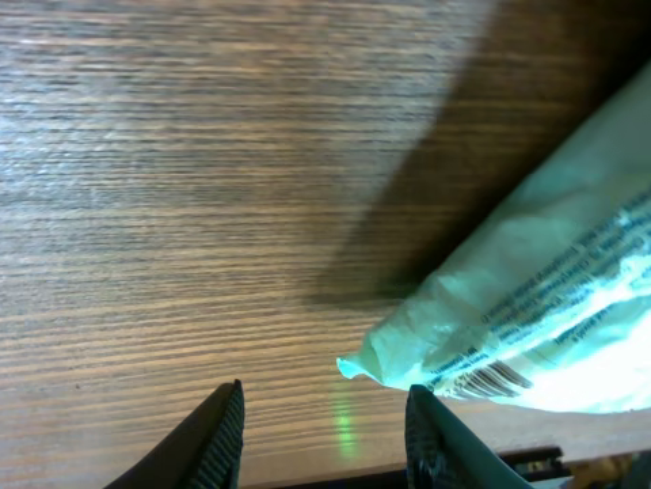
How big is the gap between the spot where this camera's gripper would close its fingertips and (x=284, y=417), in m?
0.098

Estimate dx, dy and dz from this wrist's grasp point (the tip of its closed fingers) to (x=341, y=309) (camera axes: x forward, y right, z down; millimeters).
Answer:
(28, 5, -17)

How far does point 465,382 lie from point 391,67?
67 mm

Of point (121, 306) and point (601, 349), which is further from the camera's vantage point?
point (121, 306)

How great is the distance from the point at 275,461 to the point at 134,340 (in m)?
0.145

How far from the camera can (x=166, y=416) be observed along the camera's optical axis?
6.57 inches

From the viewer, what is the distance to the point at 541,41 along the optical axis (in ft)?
0.225

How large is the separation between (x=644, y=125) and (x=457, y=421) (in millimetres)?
54

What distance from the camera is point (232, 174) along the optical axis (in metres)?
0.081

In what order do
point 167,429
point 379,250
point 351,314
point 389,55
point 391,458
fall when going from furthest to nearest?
point 391,458 > point 167,429 > point 351,314 > point 379,250 > point 389,55

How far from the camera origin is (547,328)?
0.080 meters

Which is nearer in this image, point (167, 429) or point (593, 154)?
point (593, 154)

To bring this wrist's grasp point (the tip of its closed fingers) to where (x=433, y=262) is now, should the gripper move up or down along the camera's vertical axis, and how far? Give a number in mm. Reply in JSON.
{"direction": "up", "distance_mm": 30}

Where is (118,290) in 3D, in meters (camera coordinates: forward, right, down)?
(0.103, -0.049, 0.011)

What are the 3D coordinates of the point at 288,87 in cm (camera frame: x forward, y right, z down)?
(6.9, -0.6, -2.5)

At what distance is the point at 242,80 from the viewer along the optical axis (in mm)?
67

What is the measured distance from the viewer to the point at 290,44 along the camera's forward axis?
0.064 metres

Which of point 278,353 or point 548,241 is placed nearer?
point 548,241

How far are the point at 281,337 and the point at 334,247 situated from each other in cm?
4.2

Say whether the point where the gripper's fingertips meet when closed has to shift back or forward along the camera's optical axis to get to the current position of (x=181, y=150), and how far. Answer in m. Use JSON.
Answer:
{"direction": "back", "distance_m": 0.020}

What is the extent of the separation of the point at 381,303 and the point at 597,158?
67 millimetres

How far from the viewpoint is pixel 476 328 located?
0.088 meters

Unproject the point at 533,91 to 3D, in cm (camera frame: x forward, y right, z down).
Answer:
(7.5, 3.6, -2.6)

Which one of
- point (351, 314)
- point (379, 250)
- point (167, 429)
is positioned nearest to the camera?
point (379, 250)

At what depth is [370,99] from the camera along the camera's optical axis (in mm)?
73

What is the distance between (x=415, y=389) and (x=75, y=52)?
0.082 m

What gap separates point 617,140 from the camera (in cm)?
6.8
